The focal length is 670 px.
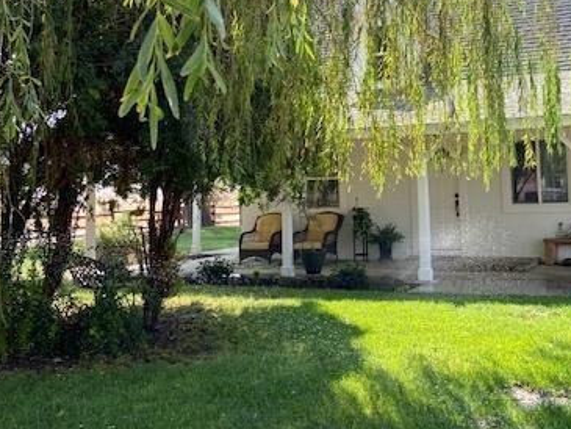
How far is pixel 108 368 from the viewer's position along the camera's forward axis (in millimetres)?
6684

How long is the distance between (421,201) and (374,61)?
5.98 meters

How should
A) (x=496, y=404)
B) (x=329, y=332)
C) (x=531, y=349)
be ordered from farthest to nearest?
(x=329, y=332) → (x=531, y=349) → (x=496, y=404)

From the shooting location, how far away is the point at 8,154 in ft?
20.5

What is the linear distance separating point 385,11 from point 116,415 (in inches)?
143

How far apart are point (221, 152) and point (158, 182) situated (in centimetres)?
173

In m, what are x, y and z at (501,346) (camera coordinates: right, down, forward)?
(2.13, 1.30, 6.55)

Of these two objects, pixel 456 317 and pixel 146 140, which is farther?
pixel 456 317

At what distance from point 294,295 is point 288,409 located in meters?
5.41

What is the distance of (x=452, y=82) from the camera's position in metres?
5.05

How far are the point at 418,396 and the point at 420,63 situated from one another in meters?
2.58

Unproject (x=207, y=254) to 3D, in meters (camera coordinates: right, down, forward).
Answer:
(-1.87, 0.94, 16.59)

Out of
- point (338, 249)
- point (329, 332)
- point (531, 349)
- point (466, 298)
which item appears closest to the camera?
point (531, 349)

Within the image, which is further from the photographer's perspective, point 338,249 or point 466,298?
point 338,249

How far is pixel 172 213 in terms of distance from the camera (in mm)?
8256

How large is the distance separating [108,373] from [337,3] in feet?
13.3

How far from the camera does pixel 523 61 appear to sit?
4.89 m

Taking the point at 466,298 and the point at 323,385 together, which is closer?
the point at 323,385

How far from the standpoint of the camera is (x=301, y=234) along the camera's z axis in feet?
45.3

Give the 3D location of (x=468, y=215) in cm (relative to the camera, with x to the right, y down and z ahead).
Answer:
(361, 2, 1294)

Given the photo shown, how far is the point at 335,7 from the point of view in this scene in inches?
179

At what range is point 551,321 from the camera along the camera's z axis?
7546 mm

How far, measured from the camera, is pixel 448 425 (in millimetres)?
4626
